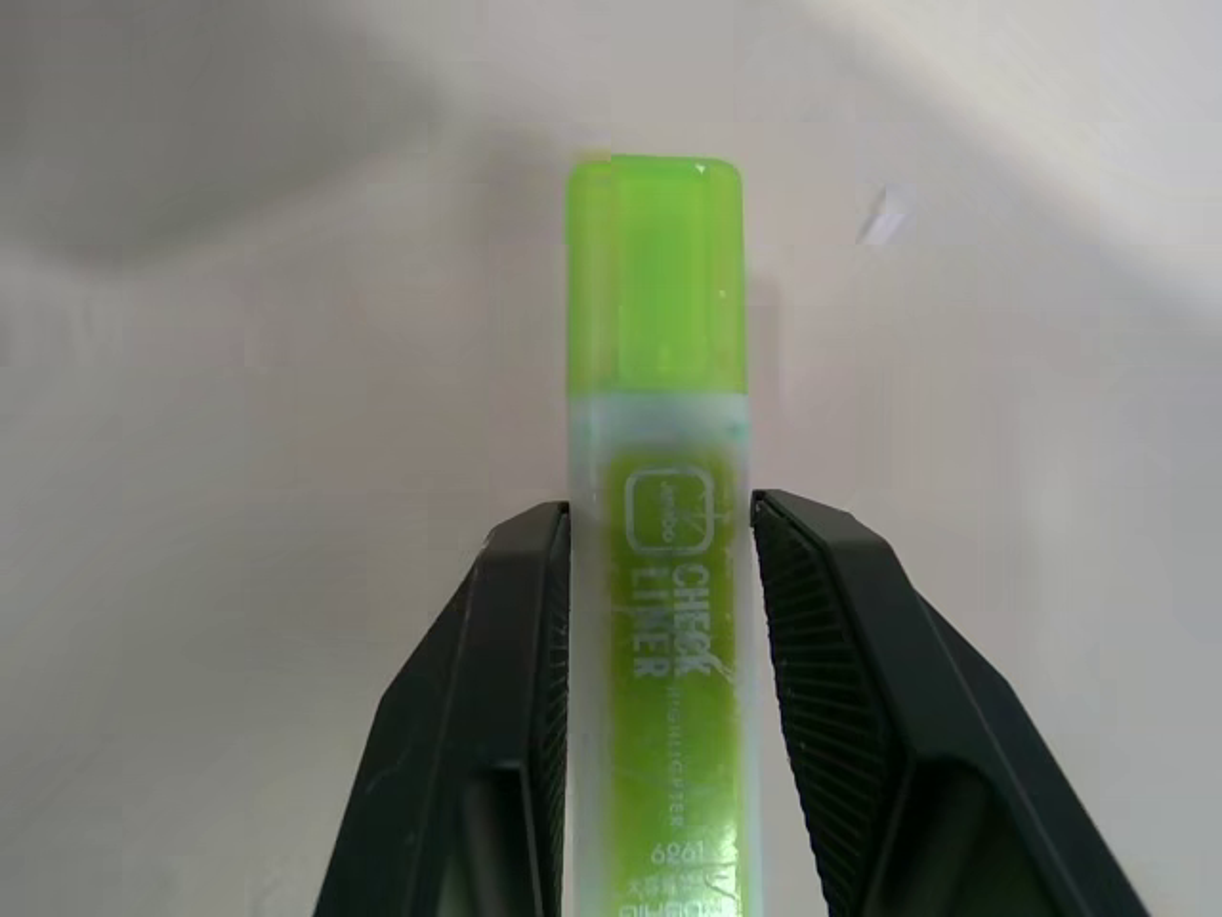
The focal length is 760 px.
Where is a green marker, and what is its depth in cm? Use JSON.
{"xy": [659, 682], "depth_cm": 8.9}
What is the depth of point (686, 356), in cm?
9.3
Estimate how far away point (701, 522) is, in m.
0.091
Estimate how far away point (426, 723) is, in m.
0.061
